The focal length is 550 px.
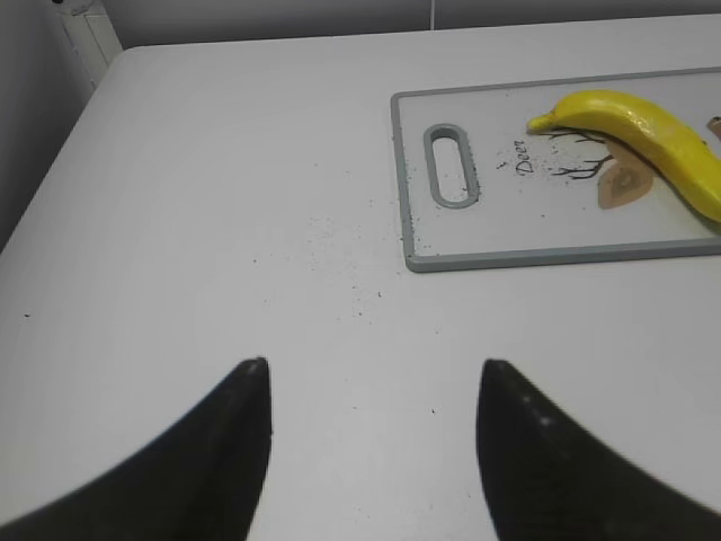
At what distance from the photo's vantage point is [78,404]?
14.49 inches

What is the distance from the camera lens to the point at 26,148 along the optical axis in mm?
568

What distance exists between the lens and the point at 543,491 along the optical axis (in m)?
0.081

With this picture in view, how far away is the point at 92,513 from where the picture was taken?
2.57 inches

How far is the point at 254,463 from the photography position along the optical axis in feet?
0.343

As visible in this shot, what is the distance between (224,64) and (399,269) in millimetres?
353

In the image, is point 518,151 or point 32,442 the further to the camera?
point 518,151

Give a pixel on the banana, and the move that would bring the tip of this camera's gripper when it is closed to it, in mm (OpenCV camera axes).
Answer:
(641,129), offset (229, -137, 345)

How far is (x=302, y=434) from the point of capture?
0.345 m

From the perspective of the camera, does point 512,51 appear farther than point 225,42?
No

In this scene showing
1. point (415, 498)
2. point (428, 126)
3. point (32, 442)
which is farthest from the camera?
point (428, 126)

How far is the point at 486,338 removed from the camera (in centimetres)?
37.9

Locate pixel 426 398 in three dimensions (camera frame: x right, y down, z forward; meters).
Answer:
(0.040, 0.092, 0.354)

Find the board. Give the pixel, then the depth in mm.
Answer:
(506, 255), 418 mm

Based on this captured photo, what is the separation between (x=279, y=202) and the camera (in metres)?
0.478

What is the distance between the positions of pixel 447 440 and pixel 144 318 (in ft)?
0.766

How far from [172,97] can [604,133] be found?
0.430m

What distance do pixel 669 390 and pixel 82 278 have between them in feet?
1.395

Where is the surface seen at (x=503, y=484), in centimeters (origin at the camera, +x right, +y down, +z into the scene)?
(2.5, 4.2, 10.1)
